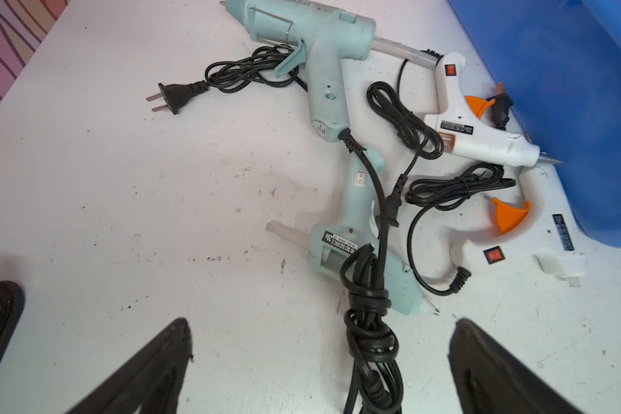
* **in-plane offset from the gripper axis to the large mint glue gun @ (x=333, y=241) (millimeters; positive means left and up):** -11, -50
